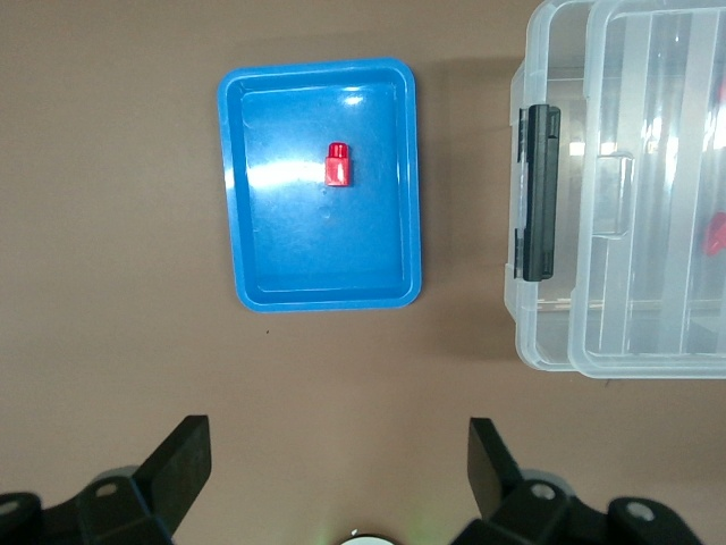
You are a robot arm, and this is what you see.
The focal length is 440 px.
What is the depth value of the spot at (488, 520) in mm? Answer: The spot at (488, 520) sits about 90mm away.
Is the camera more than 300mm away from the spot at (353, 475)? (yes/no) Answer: Yes
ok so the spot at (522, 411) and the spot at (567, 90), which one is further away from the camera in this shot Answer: The spot at (522, 411) is more distant.
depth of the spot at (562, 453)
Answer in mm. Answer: Somewhere near 684mm.
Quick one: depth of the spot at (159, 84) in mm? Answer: Around 612mm.
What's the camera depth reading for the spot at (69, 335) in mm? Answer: 686mm or so.
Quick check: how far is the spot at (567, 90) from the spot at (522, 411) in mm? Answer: Roughly 467mm in a straight line.
